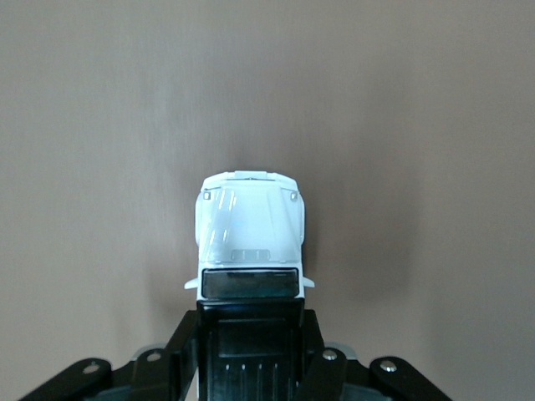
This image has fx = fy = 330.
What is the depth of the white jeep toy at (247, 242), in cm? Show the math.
Real span ≈ 5.4 cm
Opposite edges: (246, 171), (249, 297)
Span in pixels = √((249 − 246)² + (297 − 171)²) = 126 px
Depth = focal length × real span ÷ span in pixels = 330 × 5.4 ÷ 126 = 14.1 cm
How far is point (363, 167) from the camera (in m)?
0.172
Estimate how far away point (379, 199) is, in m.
0.174
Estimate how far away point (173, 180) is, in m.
0.166
